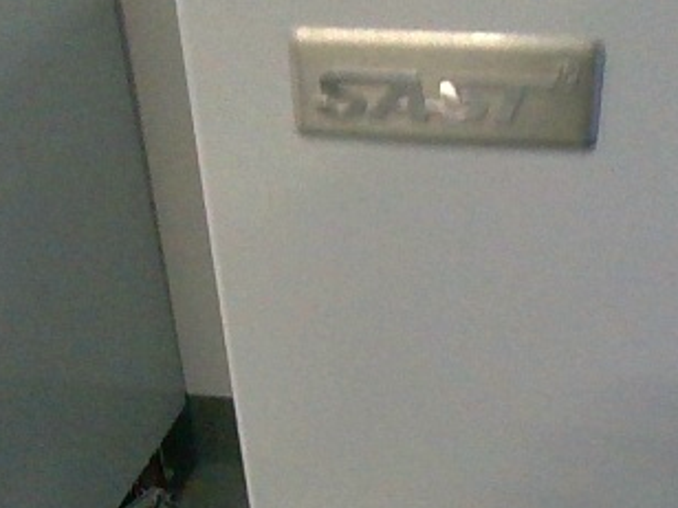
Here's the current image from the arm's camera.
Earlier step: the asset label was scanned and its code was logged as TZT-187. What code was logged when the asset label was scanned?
The logged asset code was TZT-187.

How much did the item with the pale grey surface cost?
Can't tell from the photo

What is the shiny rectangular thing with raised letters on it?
A metallic brand nameplate

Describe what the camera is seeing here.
A pale grey, flat surface fills most of the view, with a shiny metallic nameplate near its top. To the left there is a darker grey surface, with a narrow gap between the two. The picture is grainy, and a dark area shows at the bottom of the gap.

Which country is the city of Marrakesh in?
Morocco

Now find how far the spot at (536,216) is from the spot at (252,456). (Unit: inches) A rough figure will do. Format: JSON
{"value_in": 5}

